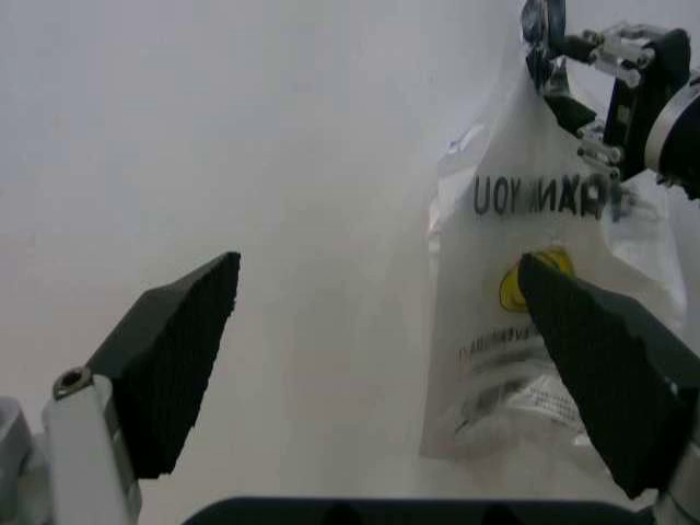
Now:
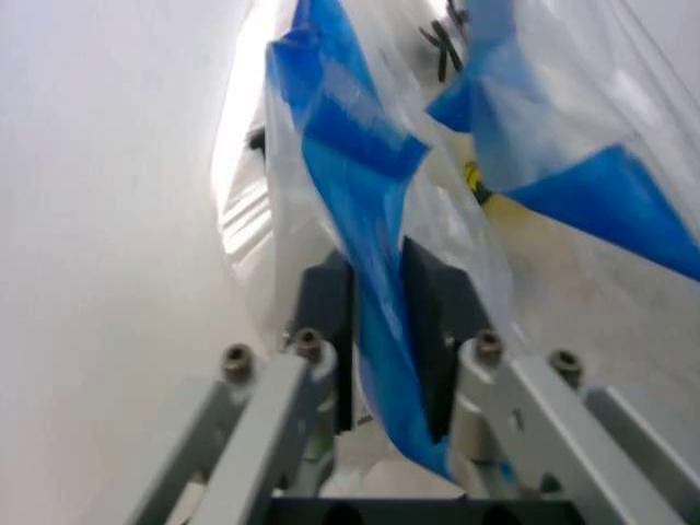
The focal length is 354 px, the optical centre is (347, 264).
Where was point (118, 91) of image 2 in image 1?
[395, 140]
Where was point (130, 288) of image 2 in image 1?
[356, 252]
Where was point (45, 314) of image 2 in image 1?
[304, 244]
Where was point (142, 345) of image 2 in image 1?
[347, 291]
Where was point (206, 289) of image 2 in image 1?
[397, 274]
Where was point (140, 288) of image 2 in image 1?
[361, 254]
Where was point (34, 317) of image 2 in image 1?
[298, 243]
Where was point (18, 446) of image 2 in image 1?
[250, 321]
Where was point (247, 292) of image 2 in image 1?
[431, 284]
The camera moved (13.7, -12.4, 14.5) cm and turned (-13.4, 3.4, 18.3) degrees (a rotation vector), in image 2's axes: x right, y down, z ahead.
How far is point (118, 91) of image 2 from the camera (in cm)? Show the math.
Same point in image 1: (395, 140)
Lens distortion: small, but non-square pixels can throw off triangulation
Estimated depth ≈ 23.8 cm
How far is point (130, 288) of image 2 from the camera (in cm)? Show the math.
Same point in image 1: (356, 252)
Lens distortion: small
With the camera's turn undone = (356, 252) rotated by (13.4, -3.4, -18.3) degrees = (317, 169)
Shift in x = 317 − 130 = 187 px
Pixels from centre = 317 − 347 = -30 px
Depth = (focal length × move right − pixels from centre × move ahead) / shift = (354 × 13.7 − (-30) × 14.5) / 187 = (4849.8 − (-435)) / 187 = 5284.8 / 187 = 28.3 cm
